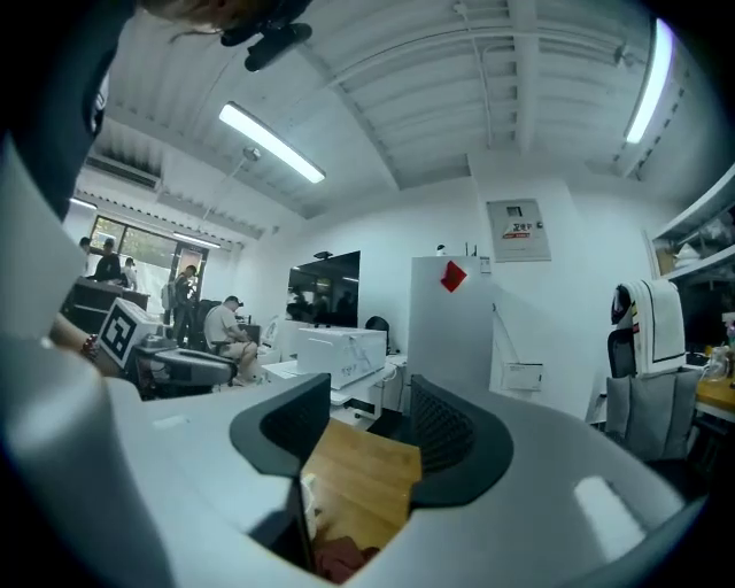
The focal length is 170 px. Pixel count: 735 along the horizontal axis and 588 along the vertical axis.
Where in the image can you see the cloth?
(343, 562)

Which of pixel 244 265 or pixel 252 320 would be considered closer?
pixel 252 320

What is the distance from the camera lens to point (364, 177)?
6.628 ft

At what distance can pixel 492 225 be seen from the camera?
126.2cm

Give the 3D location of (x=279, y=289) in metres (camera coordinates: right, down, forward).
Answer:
(-1.583, -0.017, 2.801)

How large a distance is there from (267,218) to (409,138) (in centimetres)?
297.5

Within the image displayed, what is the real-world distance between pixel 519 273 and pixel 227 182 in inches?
148.70

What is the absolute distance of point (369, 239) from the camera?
205.2 centimetres

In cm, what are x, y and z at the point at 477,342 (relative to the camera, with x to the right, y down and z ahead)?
(63.1, 30.8, 91.0)

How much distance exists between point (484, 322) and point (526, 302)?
54.6 cm

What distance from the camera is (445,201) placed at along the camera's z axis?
1.644 m

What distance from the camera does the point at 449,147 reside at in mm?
1455

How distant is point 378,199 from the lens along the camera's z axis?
2.110m

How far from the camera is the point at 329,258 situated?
6.004 feet

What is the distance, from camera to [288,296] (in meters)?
2.264

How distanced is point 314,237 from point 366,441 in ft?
8.879

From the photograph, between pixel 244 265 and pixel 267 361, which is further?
pixel 244 265

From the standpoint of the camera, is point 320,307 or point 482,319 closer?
point 482,319
